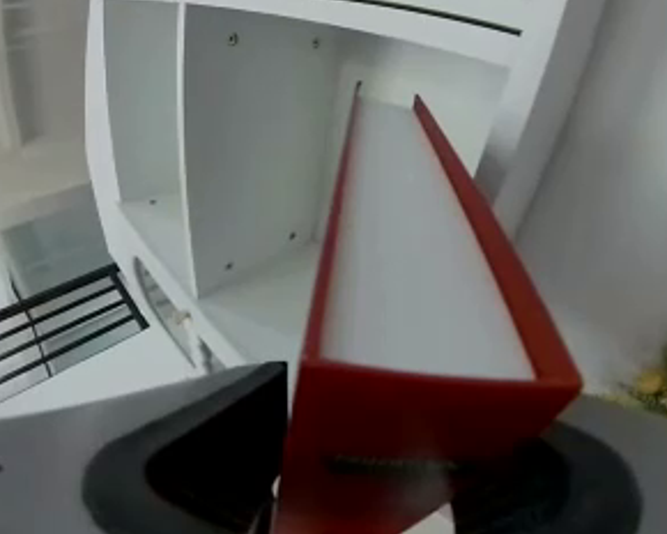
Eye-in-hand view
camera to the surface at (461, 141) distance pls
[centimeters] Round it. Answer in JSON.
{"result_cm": 38}

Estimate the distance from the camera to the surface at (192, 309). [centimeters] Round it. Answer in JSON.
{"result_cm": 51}

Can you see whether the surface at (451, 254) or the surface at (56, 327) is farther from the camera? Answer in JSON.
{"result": "surface at (56, 327)"}

